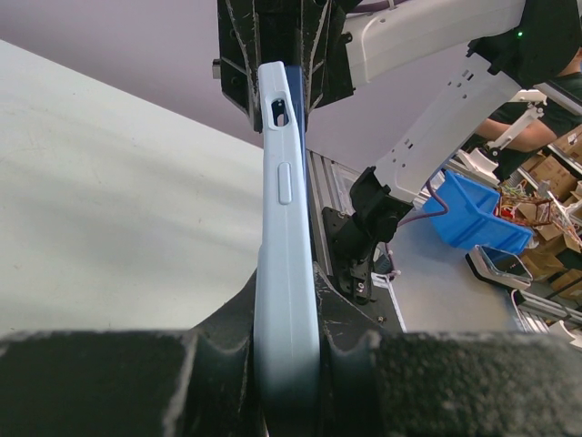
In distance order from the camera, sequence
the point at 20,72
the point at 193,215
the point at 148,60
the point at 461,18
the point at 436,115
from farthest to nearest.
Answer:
the point at 148,60 → the point at 20,72 → the point at 193,215 → the point at 436,115 → the point at 461,18

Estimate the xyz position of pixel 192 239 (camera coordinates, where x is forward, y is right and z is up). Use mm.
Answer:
(466, -134, -24)

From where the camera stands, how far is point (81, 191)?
1.425 feet

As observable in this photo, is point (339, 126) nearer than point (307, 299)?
No

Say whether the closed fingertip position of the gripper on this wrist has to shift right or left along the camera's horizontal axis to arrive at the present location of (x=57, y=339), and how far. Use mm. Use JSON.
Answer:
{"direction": "left", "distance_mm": 21}

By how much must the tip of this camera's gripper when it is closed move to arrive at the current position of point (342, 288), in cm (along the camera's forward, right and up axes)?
(37.6, 7.3, -8.1)

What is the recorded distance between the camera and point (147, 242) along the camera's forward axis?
0.428m

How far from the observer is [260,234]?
1.782 ft

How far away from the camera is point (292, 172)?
105 millimetres

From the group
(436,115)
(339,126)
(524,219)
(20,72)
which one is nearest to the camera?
(436,115)

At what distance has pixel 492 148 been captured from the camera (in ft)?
4.705

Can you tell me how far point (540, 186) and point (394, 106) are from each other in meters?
3.848

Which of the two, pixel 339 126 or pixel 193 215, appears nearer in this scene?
pixel 193 215

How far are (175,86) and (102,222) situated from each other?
0.407 metres

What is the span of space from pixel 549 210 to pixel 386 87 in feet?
11.822

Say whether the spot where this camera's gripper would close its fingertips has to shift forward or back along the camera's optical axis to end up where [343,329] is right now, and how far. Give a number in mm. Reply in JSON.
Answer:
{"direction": "back", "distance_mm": 72}

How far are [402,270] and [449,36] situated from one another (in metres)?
0.426

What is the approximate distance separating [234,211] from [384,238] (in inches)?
9.12

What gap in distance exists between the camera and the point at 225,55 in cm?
23.3

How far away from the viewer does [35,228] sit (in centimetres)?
37.0

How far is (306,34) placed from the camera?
8.34 inches

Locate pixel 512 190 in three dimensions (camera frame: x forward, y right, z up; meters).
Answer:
(3.973, 2.461, 0.344)

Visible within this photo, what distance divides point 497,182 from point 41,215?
1.557m

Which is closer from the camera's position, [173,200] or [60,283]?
[60,283]

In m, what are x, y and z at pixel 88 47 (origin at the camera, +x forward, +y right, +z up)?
(0.657, -0.384, 0.324)

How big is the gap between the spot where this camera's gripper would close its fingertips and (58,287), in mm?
297

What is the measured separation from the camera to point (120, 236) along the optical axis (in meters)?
0.415
